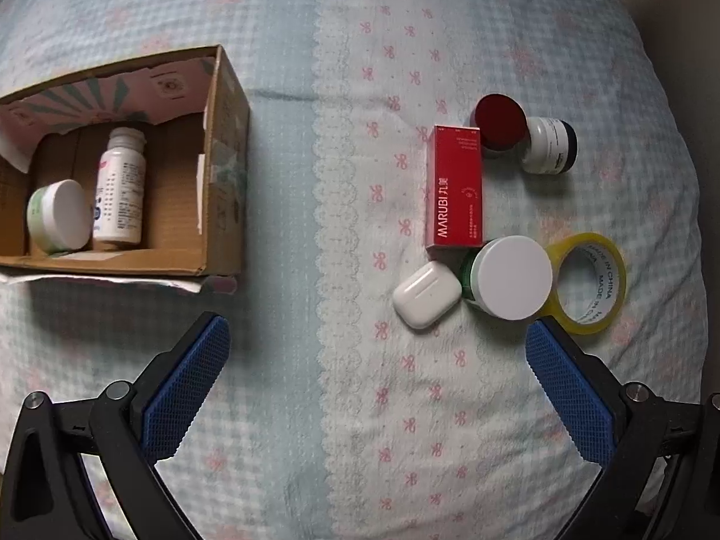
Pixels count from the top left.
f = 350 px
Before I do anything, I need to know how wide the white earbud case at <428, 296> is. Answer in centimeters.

Approximately 6.1 cm.

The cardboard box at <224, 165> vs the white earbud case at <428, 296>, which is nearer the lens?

The cardboard box sits closer.

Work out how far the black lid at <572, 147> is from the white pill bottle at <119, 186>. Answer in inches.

Estimated: 17.1 in.

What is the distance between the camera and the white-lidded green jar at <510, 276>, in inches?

Estimated at 10.7 in.

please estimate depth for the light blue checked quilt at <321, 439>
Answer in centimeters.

That's 27.7 cm.

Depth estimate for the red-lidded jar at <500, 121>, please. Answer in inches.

12.4 in.

